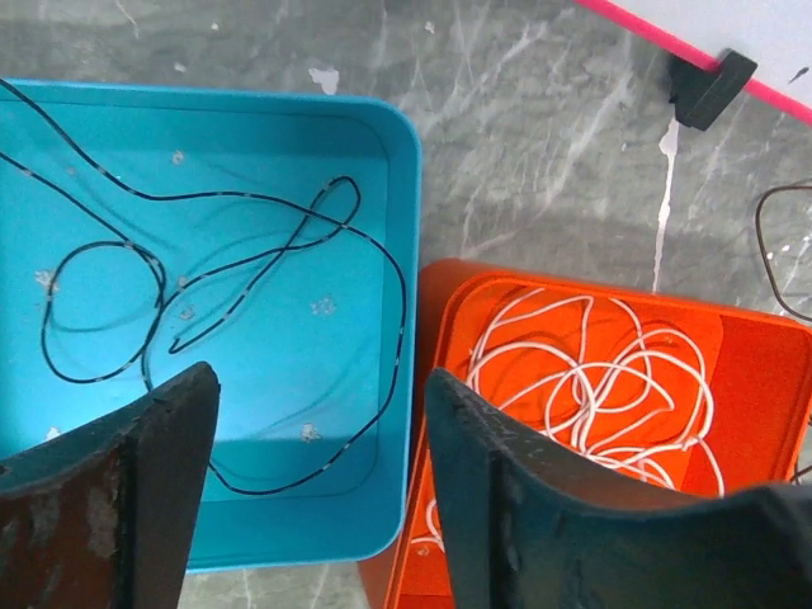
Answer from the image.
**The orange tray at (764,358) — how far ahead of the fingertips along the approach axis?
(A) 9.9 in
(B) 5.4 in
(C) 1.6 in
(D) 2.9 in**
(D) 2.9 in

**What's the lateral misalignment of the orange tray at (764,358) relative to the jaws?
(A) 8.6 in to the left
(B) 8.6 in to the right**
(B) 8.6 in to the right

